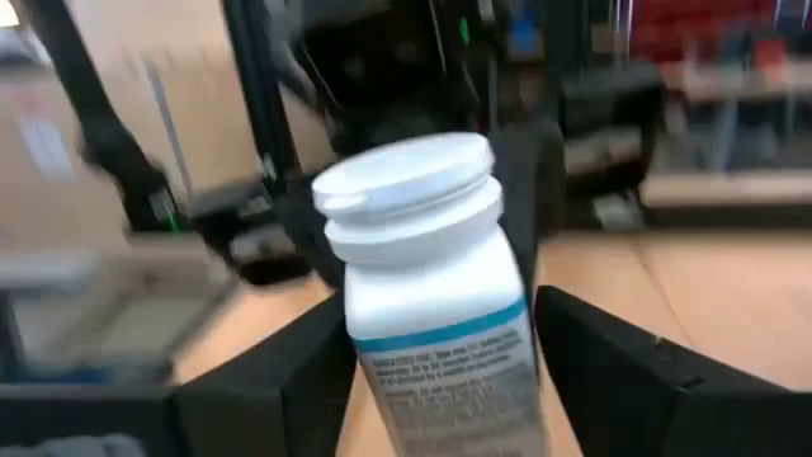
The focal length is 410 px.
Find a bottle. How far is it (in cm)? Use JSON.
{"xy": [437, 316], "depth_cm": 7.6}
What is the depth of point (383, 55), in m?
0.149
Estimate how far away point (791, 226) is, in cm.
44.0
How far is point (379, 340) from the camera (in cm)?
7.8
